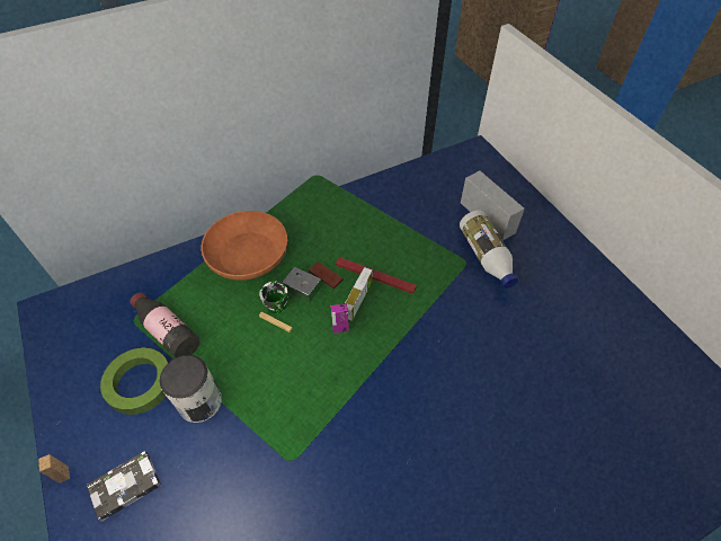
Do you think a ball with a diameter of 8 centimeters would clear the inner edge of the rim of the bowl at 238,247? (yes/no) Yes
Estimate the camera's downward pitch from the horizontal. 53°
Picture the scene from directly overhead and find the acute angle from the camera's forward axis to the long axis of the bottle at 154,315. 48°
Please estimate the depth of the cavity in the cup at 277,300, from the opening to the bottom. 4 centimeters
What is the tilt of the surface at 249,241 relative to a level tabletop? 0°
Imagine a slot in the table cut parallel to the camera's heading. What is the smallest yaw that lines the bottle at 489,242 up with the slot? 17°
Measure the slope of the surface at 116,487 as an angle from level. 0°
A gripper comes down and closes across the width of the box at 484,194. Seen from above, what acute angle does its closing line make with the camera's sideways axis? 33°
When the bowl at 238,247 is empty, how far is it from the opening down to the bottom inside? 4 centimeters
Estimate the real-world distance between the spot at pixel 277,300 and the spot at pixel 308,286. 7 centimeters
